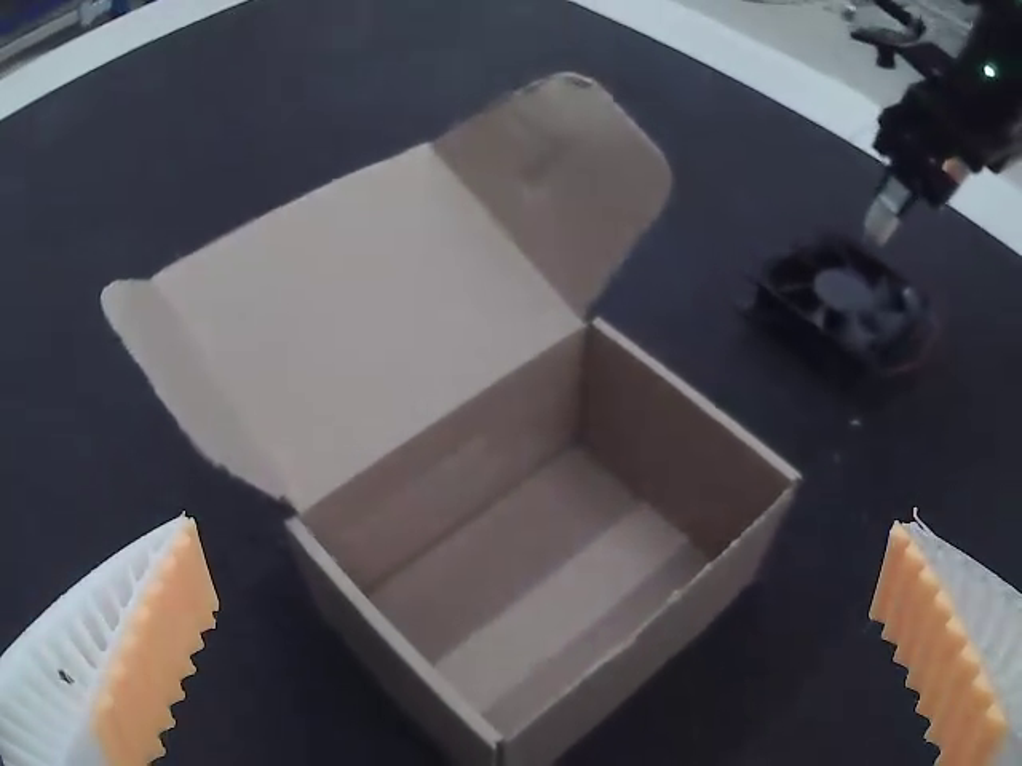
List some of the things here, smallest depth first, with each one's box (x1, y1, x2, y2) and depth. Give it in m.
1. open cardboard box: [102, 75, 798, 764], 0.451 m
2. black cooling fan: [752, 239, 936, 373], 0.540 m

